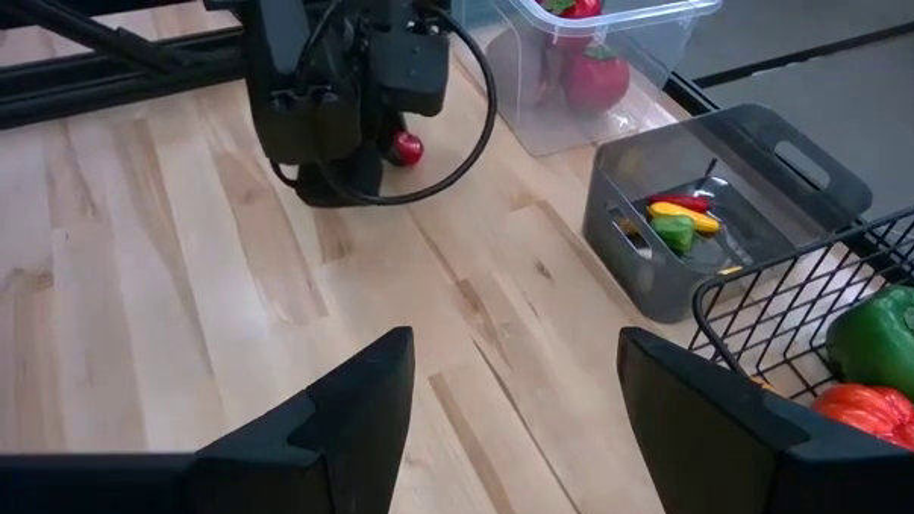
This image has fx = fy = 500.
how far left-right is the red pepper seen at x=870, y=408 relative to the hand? right 22.7 centimeters
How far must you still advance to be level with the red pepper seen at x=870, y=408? 15.4 centimeters
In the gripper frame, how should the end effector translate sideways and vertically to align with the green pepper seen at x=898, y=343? right 25.8 centimeters and down 10.0 centimeters
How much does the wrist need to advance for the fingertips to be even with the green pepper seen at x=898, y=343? 18.3 centimeters
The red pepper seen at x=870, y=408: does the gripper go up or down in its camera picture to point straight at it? down
